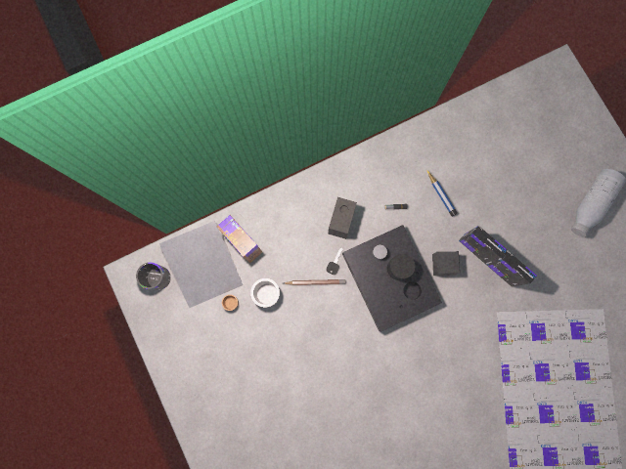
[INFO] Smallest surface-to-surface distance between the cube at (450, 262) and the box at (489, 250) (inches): 1.1
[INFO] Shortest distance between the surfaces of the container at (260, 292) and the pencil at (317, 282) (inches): 0.4
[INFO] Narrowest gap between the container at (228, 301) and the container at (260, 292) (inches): 1.2
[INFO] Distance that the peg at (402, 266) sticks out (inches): 1.8
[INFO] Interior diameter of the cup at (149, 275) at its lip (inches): 1.7
